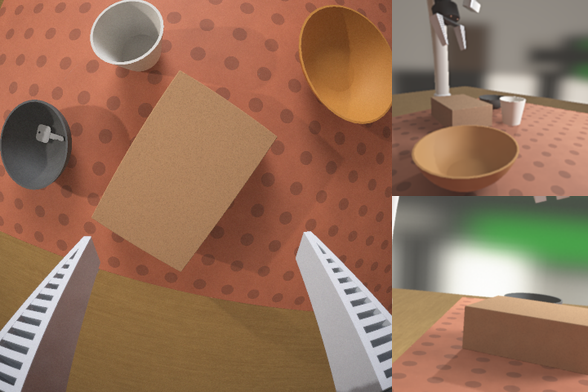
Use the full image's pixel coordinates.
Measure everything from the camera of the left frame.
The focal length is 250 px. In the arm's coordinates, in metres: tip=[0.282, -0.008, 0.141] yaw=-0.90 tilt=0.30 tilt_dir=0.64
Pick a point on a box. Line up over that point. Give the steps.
Box: at (182, 172)
Where the gripper would land: (194, 180)
Error right in the image ≈ -0.013 m
Error up in the image ≈ 0.010 m
Image right, in the arm's axes = (cos(yaw), sin(yaw)) = (cos(-0.90), sin(-0.90)) = (0.622, -0.783)
Image up, in the arm's axes = (-sin(yaw), cos(yaw)) = (0.783, 0.622)
Move = error right × image right + error up × image up = -0.013 × (0.622, -0.783) + 0.010 × (0.783, 0.622) = (0.000, 0.016) m
Goal = tip + move = (0.282, -0.008) + (0.000, 0.016) = (0.282, 0.008) m
Distance to move = √(0.000² + 0.016²) = 0.016 m
Already lined up (within 0.02 m)? 0.016 < 0.02, so yes
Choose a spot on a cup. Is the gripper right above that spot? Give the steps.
Cup: at (128, 35)
Where the gripper would land: (194, 180)
Error right in the image ≈ -0.084 m
Error up in the image ≈ 0.195 m
Image right, in the arm's axes = (cos(yaw), sin(yaw)) = (cos(-0.90), sin(-0.90)) = (0.622, -0.783)
Image up, in the arm's axes = (-sin(yaw), cos(yaw)) = (0.783, 0.622)
Move = error right × image right + error up × image up = -0.084 × (0.622, -0.783) + 0.195 × (0.783, 0.622) = (0.100, 0.187) m
Goal = tip + move = (0.282, -0.008) + (0.100, 0.187) = (0.382, 0.179) m
Distance to move = √(0.100² + 0.187²) = 0.212 m
Lined up (within 0.02 m)? 0.212 ≥ 0.02, so no
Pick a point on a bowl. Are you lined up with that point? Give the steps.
Bowl: at (30, 152)
Where the gripper would land: (194, 180)
Error right in the image ≈ -0.253 m
Error up in the image ≈ 0.044 m
Image right, in the arm's axes = (cos(yaw), sin(yaw)) = (cos(-0.90), sin(-0.90)) = (0.622, -0.783)
Image up, in the arm's axes = (-sin(yaw), cos(yaw)) = (0.783, 0.622)
Move = error right × image right + error up × image up = -0.253 × (0.622, -0.783) + 0.044 × (0.783, 0.622) = (-0.123, 0.225) m
Goal = tip + move = (0.282, -0.008) + (-0.123, 0.225) = (0.159, 0.217) m
Distance to move = √((-0.123)² + 0.225²) = 0.256 m
Lined up (within 0.02 m)? 0.256 ≥ 0.02, so no
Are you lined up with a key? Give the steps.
Key: at (47, 134)
Where the gripper would land: (194, 180)
Error right in the image ≈ -0.216 m
Error up in the image ≈ 0.067 m
Image right, in the arm's axes = (cos(yaw), sin(yaw)) = (cos(-0.90), sin(-0.90)) = (0.622, -0.783)
Image up, in the arm's axes = (-sin(yaw), cos(yaw)) = (0.783, 0.622)
Move = error right × image right + error up × image up = -0.216 × (0.622, -0.783) + 0.067 × (0.783, 0.622) = (-0.082, 0.211) m
Goal = tip + move = (0.282, -0.008) + (-0.082, 0.211) = (0.200, 0.203) m
Distance to move = √((-0.082)² + 0.211²) = 0.226 m
Lined up (within 0.02 m)? 0.226 ≥ 0.02, so no
